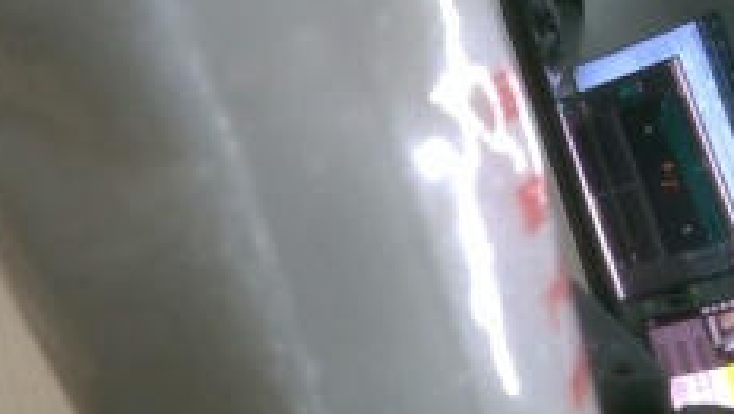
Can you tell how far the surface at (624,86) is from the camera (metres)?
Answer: 2.687 metres
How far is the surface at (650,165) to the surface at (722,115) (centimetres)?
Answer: 31.8 centimetres
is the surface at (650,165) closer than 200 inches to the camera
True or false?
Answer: true
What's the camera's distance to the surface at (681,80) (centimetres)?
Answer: 264.2 centimetres
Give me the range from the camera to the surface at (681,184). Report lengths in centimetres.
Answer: 263.8 centimetres
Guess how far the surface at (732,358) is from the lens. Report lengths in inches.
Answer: 96.7 inches
